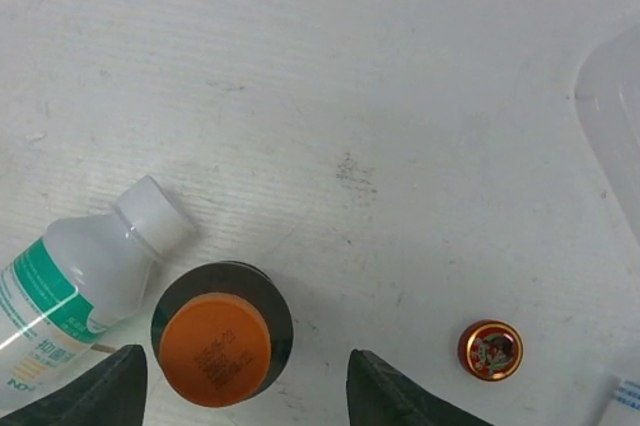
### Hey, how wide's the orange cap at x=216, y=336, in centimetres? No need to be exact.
3 centimetres

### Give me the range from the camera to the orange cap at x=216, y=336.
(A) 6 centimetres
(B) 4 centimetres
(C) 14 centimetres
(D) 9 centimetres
C

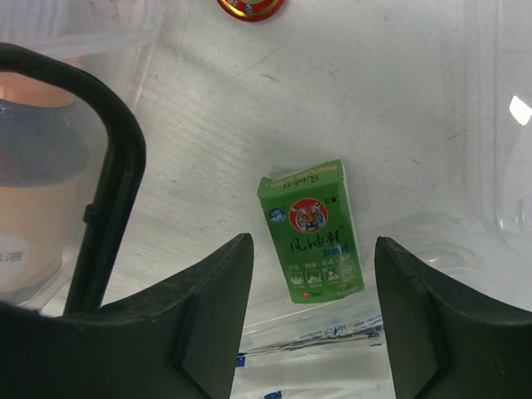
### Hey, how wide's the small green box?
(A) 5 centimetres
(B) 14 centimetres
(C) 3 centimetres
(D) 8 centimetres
C

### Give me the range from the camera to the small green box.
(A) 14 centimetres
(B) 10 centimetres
A

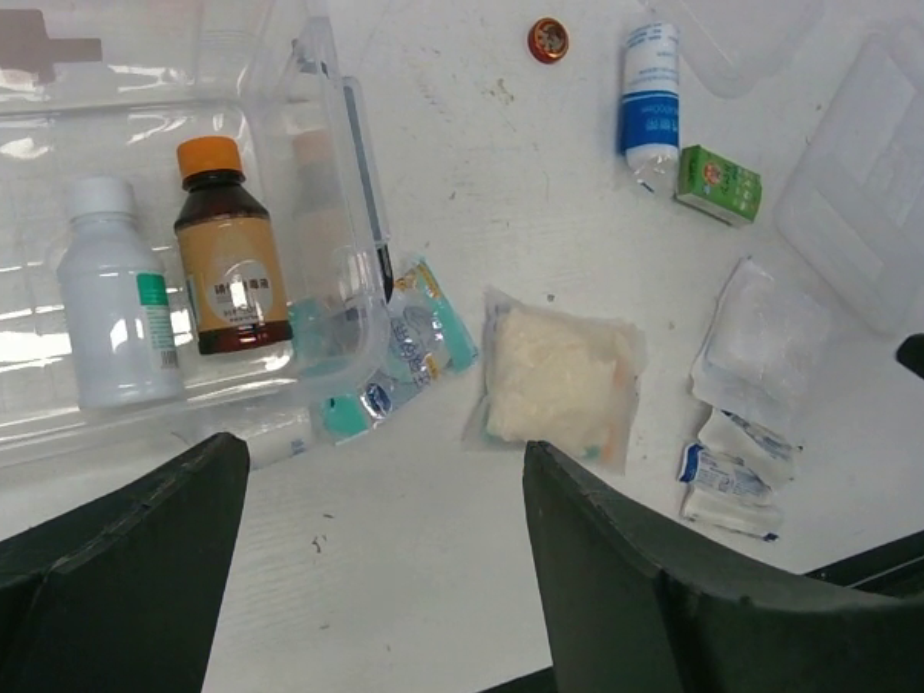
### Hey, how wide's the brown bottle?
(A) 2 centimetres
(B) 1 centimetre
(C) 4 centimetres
C

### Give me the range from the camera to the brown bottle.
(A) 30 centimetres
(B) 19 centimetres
A

